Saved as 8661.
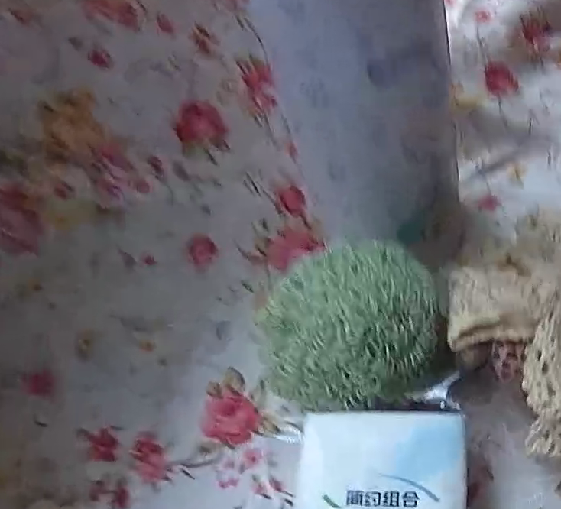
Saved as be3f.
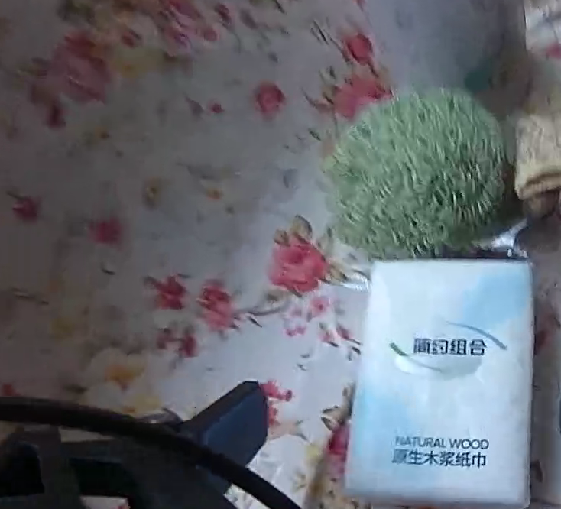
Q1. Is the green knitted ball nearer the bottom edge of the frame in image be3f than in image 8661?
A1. no

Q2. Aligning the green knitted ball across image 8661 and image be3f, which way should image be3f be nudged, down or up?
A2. down

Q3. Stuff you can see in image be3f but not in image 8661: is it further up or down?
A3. down

